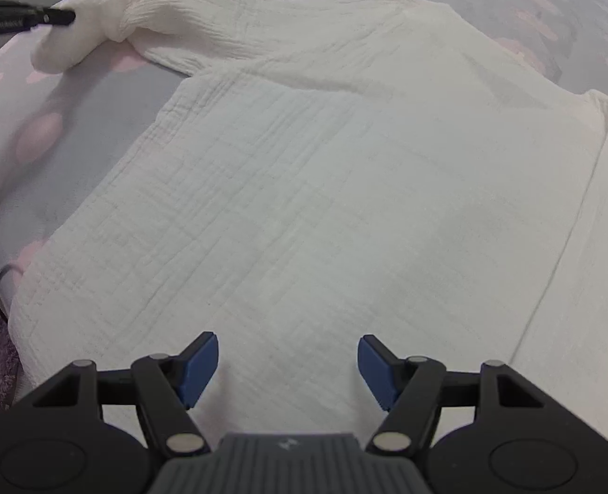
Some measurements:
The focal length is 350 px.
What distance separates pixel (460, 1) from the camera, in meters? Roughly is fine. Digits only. 0.36
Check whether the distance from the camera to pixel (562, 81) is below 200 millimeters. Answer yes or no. No.
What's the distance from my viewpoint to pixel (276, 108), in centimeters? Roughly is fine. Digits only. 27
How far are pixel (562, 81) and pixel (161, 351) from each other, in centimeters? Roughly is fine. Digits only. 48
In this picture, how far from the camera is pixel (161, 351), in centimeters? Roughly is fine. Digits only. 19
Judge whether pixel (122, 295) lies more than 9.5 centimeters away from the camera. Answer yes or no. Yes.
